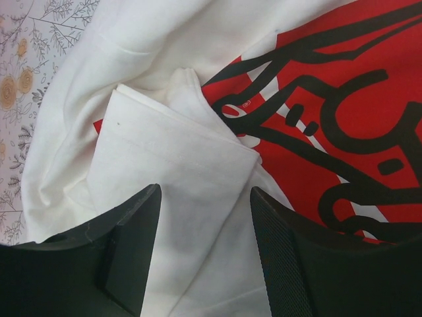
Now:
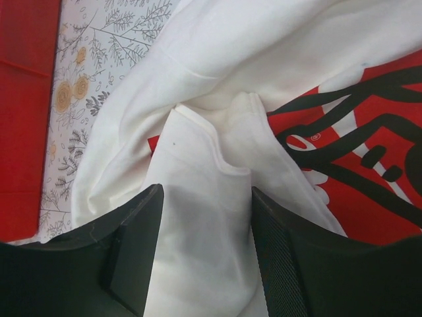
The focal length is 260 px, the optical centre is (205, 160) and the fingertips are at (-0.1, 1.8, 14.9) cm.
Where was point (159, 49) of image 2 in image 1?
[91, 29]
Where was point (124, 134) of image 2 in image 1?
[69, 120]
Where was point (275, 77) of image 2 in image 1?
[205, 50]
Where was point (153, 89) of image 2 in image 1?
[90, 70]
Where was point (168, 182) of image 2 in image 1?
[117, 163]
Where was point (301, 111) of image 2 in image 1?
[229, 80]
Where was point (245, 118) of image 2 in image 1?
[181, 91]
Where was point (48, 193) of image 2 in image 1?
[1, 195]
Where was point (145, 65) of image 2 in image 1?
[80, 47]
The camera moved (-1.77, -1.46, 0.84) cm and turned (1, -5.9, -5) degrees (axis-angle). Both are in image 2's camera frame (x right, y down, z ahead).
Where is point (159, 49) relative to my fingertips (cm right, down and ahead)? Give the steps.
In image 1: (91, 29)
Lens distortion: small
With the camera's turn undone = (91, 29) rotated by (-1, 5.9, 5) degrees = (133, 31)
Disparity in x = 133 - 159 = -26 px
Pixels from centre = 133 - 205 = -72 px
Depth = (focal length · move right - pixels from centre · move ahead) / disparity = (260 · (-1.77) - (-72) · 0.84) / (-26) = (-460.2 - (-60.48)) / (-26) = -399.72 / (-26) = 15.4 cm
Right of the camera = (x - centre x) · depth / focal length = (159 - 205) · 15.4 / 260 = -2.7 cm
Down from the camera = (y - centre y) · depth / focal length = (49 - 160) · 15.4 / 260 = -6.6 cm
Offset = (right, down, depth) - fingertips = (-2.7, -6.6, 15.4) - (-0.1, 1.8, 14.9) = (-2.6, -8.4, 0.5) cm
If I closed now, would that point be between the fingertips? no
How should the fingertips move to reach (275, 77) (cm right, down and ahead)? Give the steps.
In image 1: (205, 50)
Lens distortion: small
With the camera's turn undone = (205, 50) rotated by (-1, 5.9, 5) degrees = (241, 56)
Disparity in x = 241 - 275 = -34 px
Pixels from centre = 241 - 205 = 36 px
Depth = (focal length · move right - pixels from centre · move ahead) / disparity = (260 · (-1.77) - 36 · 0.84) / (-34) = (-460.2 - 30.24) / (-34) = -490.44 / (-34) = 14.4 cm
Right of the camera = (x - centre x) · depth / focal length = (275 - 205) · 14.4 / 260 = 3.9 cm
Down from the camera = (y - centre y) · depth / focal length = (77 - 160) · 14.4 / 260 = -4.6 cm
Offset = (right, down, depth) - fingertips = (3.9, -4.6, 14.4) - (-0.1, 1.8, 14.9) = (4.0, -6.4, -0.5) cm
If I closed now, would that point be between the fingertips? no
